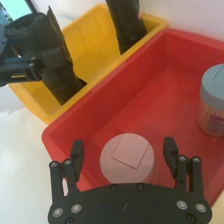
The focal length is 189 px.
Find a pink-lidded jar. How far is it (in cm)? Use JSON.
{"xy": [127, 166], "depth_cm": 16.8}
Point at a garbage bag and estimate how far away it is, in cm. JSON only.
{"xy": [59, 73], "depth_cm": 23.2}
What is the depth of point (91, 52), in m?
0.416
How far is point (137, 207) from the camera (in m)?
0.097
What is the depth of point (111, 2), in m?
0.259
